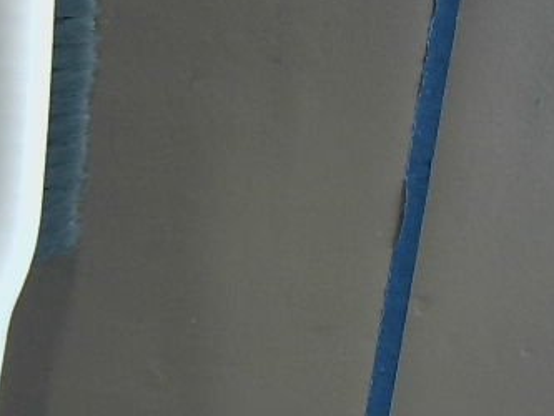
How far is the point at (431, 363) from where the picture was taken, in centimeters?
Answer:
approx. 31.8cm
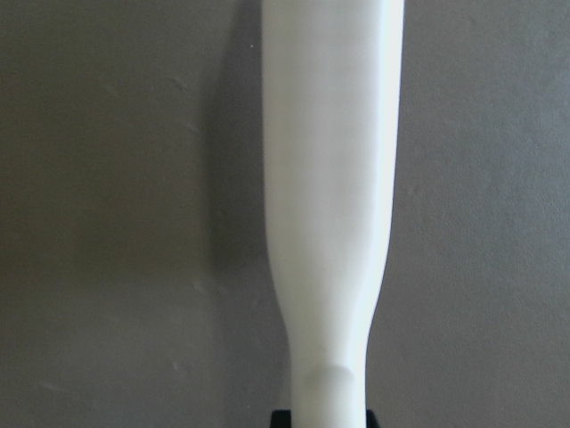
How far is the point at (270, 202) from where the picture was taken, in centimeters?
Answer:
approx. 14.5cm
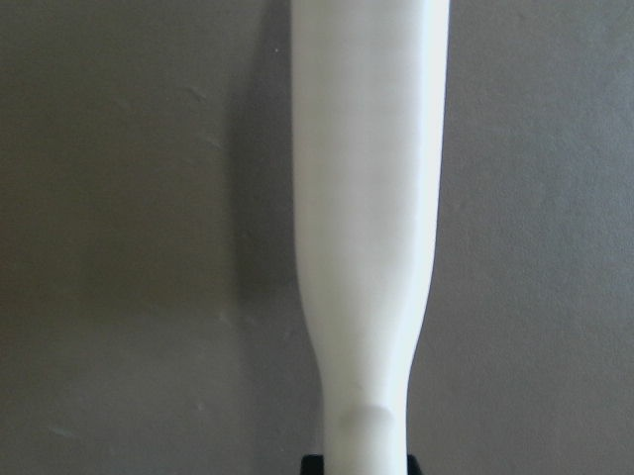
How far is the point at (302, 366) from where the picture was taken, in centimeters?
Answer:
approx. 20.0cm
